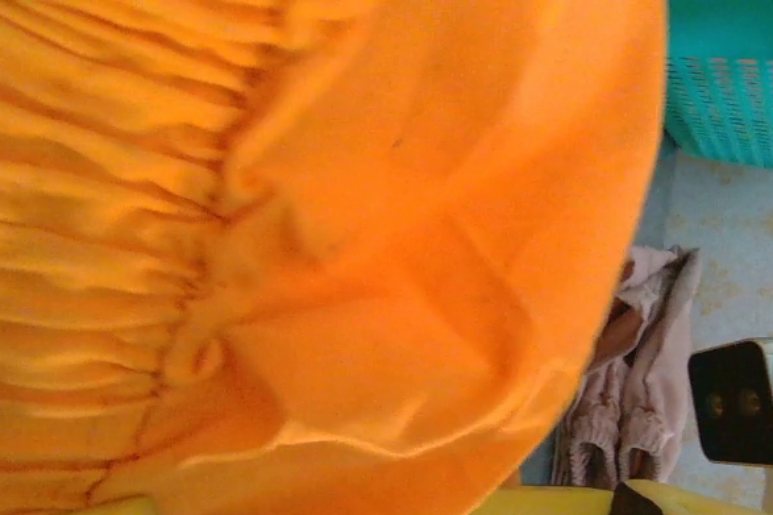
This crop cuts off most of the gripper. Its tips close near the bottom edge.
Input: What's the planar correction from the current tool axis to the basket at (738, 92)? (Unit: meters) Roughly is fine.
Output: To center the basket at (738, 92) on the tool axis, the gripper moves 0.21 meters right and 0.06 meters up.
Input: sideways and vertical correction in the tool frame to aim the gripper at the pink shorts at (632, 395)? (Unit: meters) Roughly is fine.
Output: Move the gripper 0.17 meters right and 0.12 meters down.
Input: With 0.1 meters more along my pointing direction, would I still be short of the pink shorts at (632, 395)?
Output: Yes
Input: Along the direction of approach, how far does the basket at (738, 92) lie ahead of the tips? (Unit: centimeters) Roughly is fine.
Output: The basket at (738, 92): 26 centimeters.
